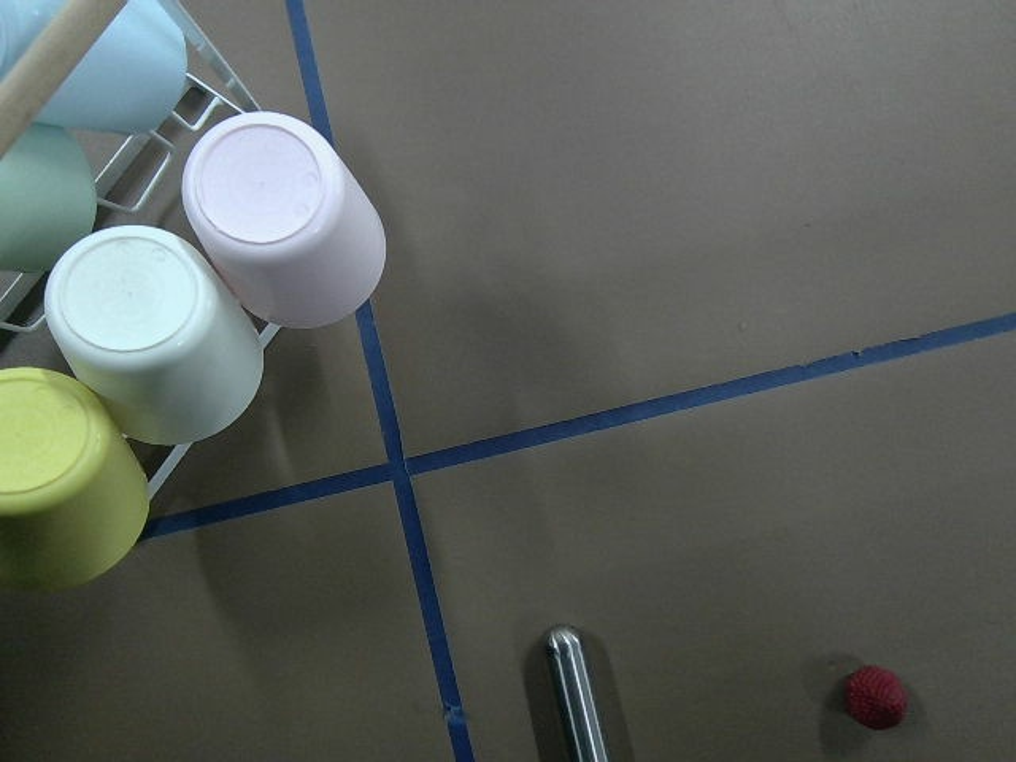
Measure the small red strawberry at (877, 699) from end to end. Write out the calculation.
Actual span: about 3.0 cm
Edge pixels: (877, 667), (877, 729)
Apparent span = 729 - 667 = 62 px
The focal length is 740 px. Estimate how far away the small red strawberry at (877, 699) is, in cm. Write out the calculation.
Depth = focal length * actual span / apparent span = 740 * 3.0 / 62 = 35.8 cm
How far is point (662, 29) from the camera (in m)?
0.429
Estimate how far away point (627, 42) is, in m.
0.428
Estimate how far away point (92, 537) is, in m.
0.287
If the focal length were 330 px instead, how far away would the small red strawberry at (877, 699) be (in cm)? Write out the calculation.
Depth = focal length * actual span / apparent span = 330 * 3.0 / 62 = 16.0 cm
